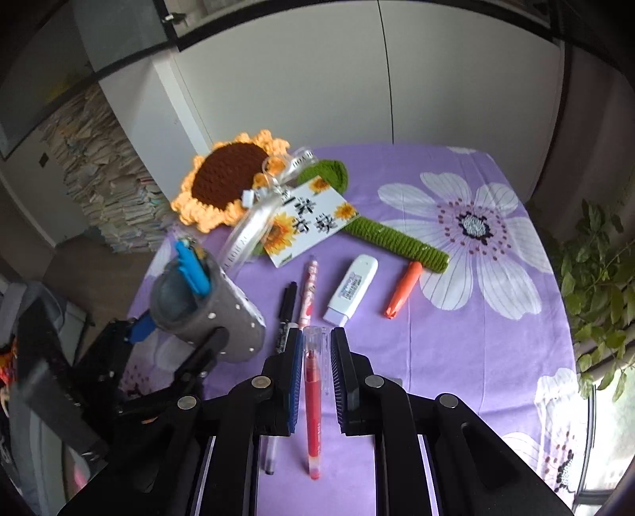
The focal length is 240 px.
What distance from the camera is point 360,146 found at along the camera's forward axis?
0.403 metres

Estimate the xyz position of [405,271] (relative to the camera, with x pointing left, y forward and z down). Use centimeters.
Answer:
(-9.6, 24.7, 0.0)

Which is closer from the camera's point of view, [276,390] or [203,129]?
[276,390]

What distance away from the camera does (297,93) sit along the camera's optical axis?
490 mm

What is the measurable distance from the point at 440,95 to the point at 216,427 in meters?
0.699

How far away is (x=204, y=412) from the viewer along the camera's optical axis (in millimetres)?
65

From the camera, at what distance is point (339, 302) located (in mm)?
226

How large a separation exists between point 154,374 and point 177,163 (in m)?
0.644

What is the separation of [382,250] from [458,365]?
14.8 cm

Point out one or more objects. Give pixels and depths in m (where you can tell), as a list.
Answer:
- plant [595,278]
- pink patterned pen [308,294]: 0.245 m
- red pen [312,401]: 0.114 m
- crochet sunflower [226,179]: 0.307 m
- black marker [287,318]: 0.237 m
- green stem [393,238]: 0.248 m

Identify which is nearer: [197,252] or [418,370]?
[197,252]

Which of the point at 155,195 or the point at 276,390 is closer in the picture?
the point at 276,390

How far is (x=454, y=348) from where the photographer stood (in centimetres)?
19.1

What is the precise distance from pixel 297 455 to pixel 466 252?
0.271m

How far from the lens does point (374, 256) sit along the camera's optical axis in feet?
0.867

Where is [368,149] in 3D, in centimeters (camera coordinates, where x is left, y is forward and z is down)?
(-9.5, 39.2, -21.8)

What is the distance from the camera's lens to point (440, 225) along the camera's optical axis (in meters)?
0.271

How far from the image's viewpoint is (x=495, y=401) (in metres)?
0.151
